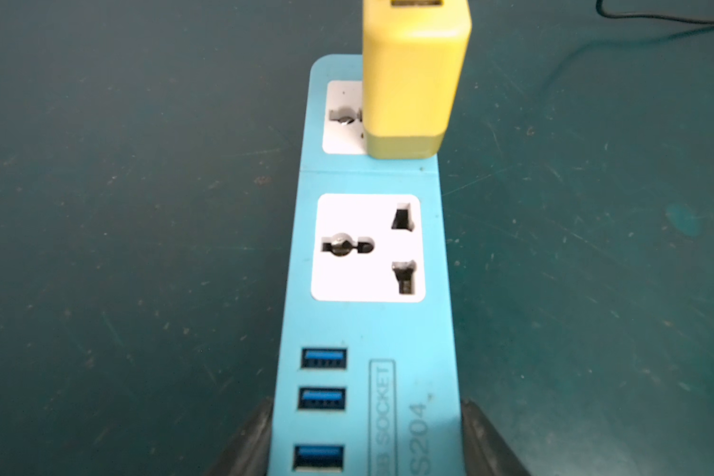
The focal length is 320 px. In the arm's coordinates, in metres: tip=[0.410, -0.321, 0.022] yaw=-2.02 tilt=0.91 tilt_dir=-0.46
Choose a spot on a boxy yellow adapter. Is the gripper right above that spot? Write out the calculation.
Boxy yellow adapter: pixel (410, 70)
Spot straight below the gripper: (368, 421)
Offset right in the picture ≈ 0.010 m
Offset up in the picture ≈ 0.078 m
Picture right, in the arm's axes = (cos(yaw), sin(yaw)) = (cos(-2.02), sin(-2.02)) = (-0.434, -0.901)
Picture up, in the arm's axes = (-sin(yaw), cos(yaw)) = (0.901, -0.434)
Move = offset right × picture right + offset up × picture up = 0.010 × (-0.434, -0.901) + 0.078 × (0.901, -0.434) = (0.066, -0.043) m
Target = tip + move = (0.410, -0.321) + (0.066, -0.043) = (0.476, -0.364) m
Distance to move = √(0.066² + (-0.043)²) = 0.079 m
Lined up (within 0.02 m)? 0.079 ≥ 0.02, so no
